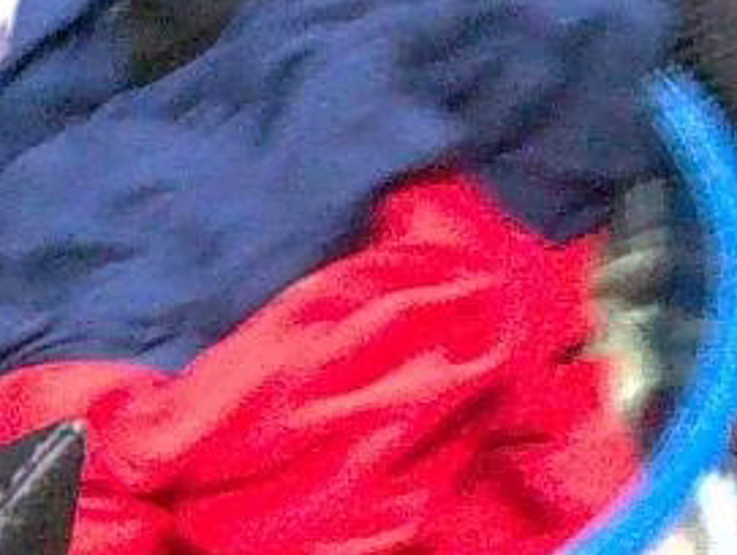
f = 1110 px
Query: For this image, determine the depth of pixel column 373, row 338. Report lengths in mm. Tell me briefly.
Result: Seen from the camera, pixel column 373, row 338 lies at a depth of 283 mm.
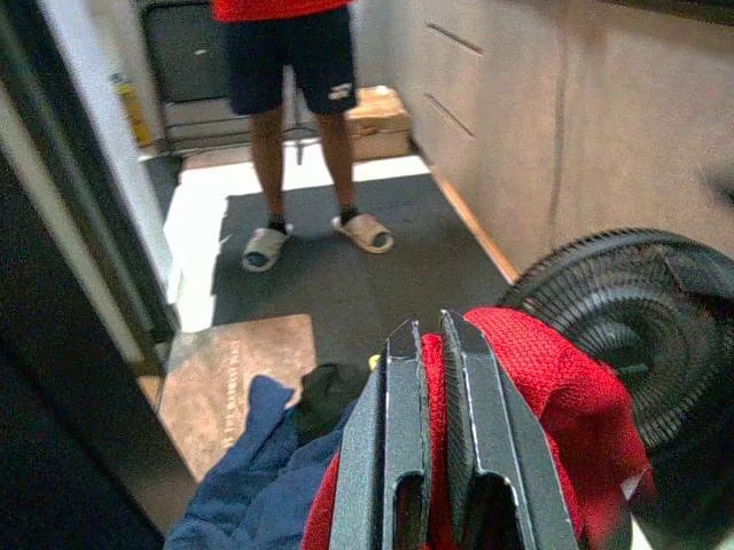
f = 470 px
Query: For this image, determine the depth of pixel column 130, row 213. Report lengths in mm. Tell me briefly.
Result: Seen from the camera, pixel column 130, row 213 lies at a depth of 987 mm.
